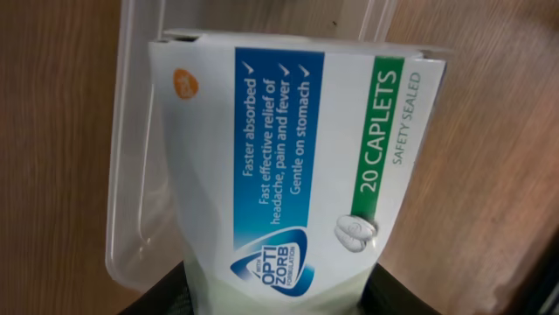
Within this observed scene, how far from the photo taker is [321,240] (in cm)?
6.1

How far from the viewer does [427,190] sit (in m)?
0.276

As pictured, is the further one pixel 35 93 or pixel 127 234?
pixel 35 93

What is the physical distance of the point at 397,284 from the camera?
0.066 m

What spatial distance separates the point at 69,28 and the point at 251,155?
0.275m

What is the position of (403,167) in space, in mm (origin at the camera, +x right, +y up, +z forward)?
(24, -2, 56)

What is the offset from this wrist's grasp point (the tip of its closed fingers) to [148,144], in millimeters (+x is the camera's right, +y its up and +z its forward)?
(-95, 44, 110)

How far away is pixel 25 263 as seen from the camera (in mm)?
310

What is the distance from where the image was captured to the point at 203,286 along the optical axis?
66 millimetres

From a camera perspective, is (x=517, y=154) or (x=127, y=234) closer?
(x=127, y=234)

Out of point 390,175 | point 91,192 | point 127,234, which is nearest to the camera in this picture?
point 390,175

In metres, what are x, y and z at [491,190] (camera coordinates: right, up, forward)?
(0.207, -0.031, 0.275)

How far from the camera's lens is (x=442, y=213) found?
0.284m

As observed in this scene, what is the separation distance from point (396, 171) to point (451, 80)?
0.780 feet

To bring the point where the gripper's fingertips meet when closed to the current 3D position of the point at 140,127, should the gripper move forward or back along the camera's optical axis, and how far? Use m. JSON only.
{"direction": "forward", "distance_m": 0.094}

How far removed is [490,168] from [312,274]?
28.3cm

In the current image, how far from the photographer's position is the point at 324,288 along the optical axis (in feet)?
0.216

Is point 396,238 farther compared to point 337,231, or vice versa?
point 396,238

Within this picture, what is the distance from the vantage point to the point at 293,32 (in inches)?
9.24

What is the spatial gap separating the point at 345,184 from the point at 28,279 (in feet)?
1.360

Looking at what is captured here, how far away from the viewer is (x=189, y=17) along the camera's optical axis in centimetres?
23.3

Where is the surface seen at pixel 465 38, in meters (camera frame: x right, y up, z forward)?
(0.155, 0.100, 0.235)

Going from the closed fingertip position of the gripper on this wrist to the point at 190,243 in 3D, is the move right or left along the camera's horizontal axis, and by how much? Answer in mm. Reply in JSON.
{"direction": "left", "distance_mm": 18}

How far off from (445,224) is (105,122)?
34.7cm

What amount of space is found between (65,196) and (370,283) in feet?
1.060

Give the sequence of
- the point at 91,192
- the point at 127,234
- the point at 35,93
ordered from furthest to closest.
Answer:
the point at 91,192 → the point at 35,93 → the point at 127,234

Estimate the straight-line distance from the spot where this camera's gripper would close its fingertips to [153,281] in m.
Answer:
0.143
